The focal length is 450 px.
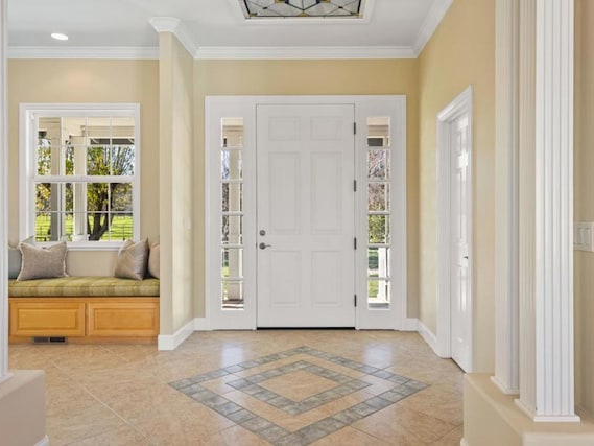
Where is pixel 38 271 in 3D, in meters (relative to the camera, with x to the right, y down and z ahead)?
(-2.59, 0.48, 4.38)

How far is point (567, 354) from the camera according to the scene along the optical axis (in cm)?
169

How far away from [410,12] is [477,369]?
292 cm

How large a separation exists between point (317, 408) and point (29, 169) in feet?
13.1

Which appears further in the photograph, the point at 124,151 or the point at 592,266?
the point at 124,151

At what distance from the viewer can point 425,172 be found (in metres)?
4.35

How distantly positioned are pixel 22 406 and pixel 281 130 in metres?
3.42

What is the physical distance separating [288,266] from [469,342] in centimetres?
200

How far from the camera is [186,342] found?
4266 millimetres

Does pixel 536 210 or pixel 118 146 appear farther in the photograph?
pixel 118 146

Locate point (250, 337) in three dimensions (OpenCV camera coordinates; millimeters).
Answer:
(-465, 1135, 4391)

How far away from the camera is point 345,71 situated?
470 centimetres

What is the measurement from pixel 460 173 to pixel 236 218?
2279mm

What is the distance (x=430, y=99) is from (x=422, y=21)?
0.69 meters

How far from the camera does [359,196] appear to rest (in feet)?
15.3

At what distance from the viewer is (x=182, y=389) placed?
3087 mm

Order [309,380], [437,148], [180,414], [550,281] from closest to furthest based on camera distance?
[550,281] → [180,414] → [309,380] → [437,148]

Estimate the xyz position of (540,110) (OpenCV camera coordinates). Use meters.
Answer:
(0.92, -0.42, 1.70)

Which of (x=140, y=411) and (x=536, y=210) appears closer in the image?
(x=536, y=210)

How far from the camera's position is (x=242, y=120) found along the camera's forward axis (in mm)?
4693

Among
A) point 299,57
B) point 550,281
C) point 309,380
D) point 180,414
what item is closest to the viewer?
point 550,281

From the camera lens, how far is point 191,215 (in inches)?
181

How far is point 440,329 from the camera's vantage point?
3.85 meters
